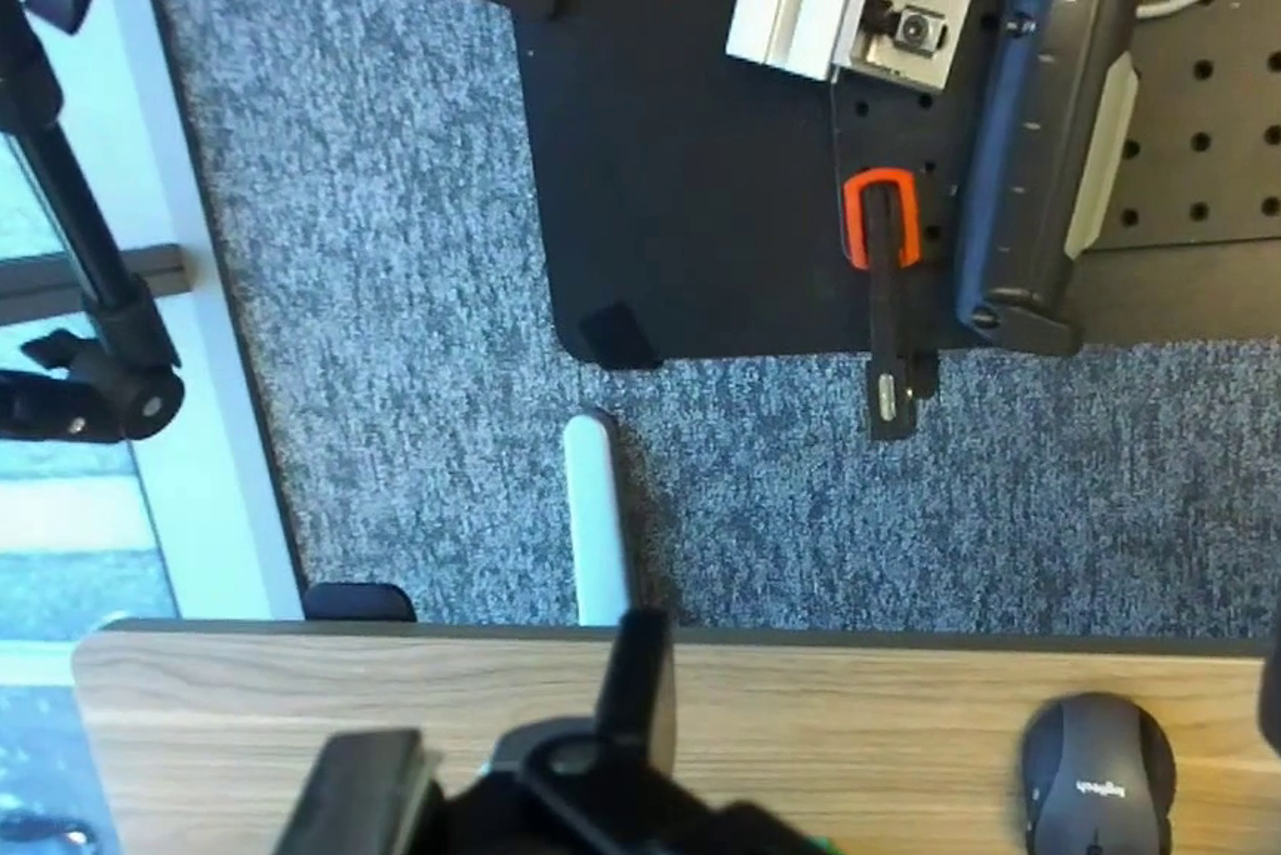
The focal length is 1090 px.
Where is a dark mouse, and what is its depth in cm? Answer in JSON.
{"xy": [1098, 753], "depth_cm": 48.4}
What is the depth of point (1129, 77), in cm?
38.7
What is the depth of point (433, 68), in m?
1.268
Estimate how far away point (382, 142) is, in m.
1.311
